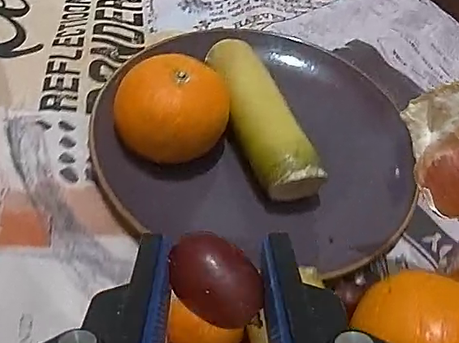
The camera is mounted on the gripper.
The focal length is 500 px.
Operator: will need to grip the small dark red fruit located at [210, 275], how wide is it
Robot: It measures about 2.5cm.
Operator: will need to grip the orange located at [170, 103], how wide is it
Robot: It measures about 6.2cm.
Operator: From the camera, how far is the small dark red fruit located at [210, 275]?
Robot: 10.7cm or so.
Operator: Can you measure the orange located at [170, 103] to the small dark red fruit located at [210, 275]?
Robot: My estimate is 15.6cm.
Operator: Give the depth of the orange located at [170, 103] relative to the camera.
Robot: Roughly 25.5cm from the viewpoint.
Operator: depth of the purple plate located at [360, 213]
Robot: 26.6cm.
